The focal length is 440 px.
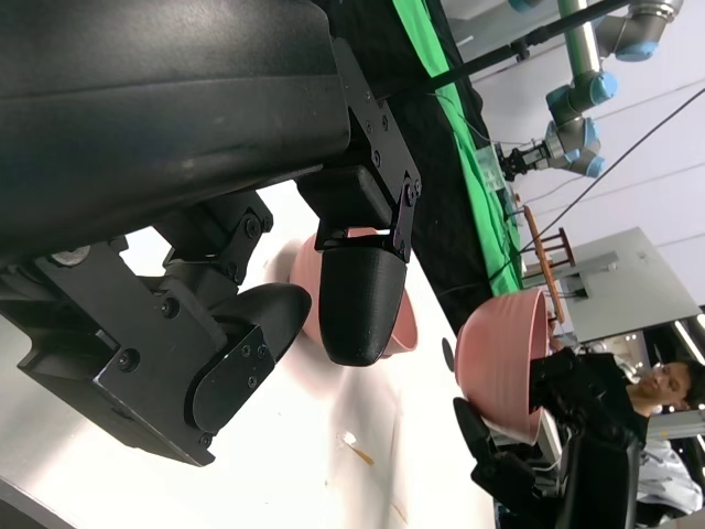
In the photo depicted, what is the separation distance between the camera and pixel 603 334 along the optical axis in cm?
151.3

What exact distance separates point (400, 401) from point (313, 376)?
0.179 meters

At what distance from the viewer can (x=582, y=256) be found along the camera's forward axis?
5.821ft

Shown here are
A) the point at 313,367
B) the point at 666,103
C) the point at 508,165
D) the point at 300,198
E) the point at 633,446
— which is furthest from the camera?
the point at 666,103

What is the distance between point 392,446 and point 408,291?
257 millimetres

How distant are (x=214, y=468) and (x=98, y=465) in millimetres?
66

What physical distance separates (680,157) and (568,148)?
124.1cm

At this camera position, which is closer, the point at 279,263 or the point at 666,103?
the point at 279,263

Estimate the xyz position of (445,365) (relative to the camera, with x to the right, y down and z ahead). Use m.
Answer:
(0.140, 0.163, 0.705)

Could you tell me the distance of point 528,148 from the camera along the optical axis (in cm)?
141.5

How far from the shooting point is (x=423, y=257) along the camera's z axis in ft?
3.553

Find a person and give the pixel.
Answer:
(661,386)

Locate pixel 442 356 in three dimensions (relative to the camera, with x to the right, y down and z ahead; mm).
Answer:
(134, 148, 701)

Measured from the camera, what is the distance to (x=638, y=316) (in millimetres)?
1475

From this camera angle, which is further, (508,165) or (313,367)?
(508,165)

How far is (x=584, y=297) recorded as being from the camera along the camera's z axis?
1648 millimetres

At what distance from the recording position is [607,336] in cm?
150.3

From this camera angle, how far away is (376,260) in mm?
139
